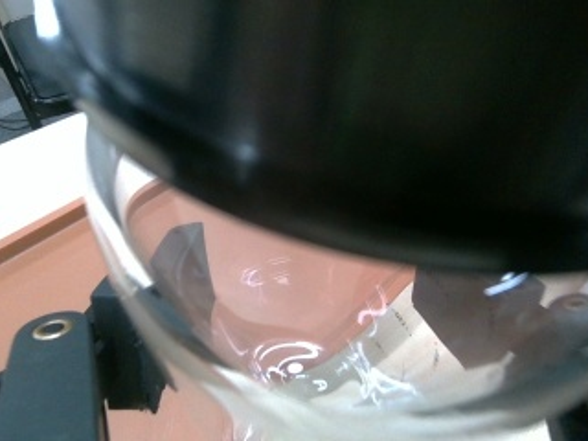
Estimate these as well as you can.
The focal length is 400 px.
Estimate the camera's range to the spot at (10, 105). In inches, please.
about 52.3 inches
What is the distance between the camera and the spot at (21, 221)? In inches, please.
about 13.4 inches
In terms of depth, which comes first from the camera: the spot at (68, 294) or the spot at (41, 201)?
the spot at (68, 294)
From this vantage point, how far off is the spot at (2, 92)? In inches, please.
about 53.9 inches
Given 9 inches, is the spot at (72, 160) nearer the camera than that? Return a boolean.
false
